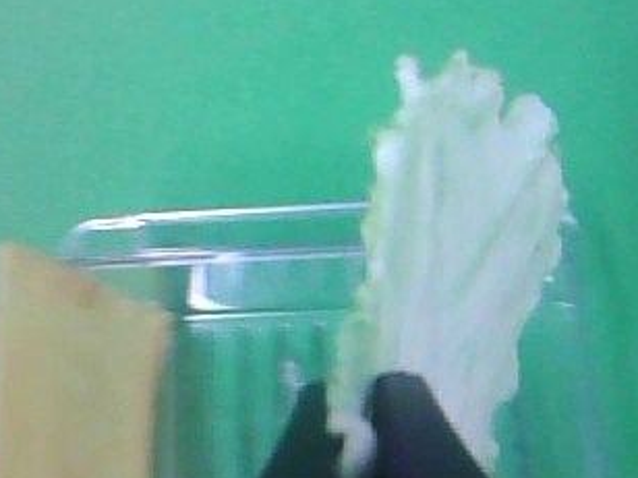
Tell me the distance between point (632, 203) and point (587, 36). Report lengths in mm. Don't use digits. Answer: fifty-seven millimetres
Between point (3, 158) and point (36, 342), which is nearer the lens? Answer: point (36, 342)
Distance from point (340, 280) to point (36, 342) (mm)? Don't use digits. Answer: one hundred one millimetres
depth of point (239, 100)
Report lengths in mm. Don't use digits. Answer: three hundred thirty-three millimetres
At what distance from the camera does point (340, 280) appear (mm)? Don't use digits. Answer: three hundred twelve millimetres
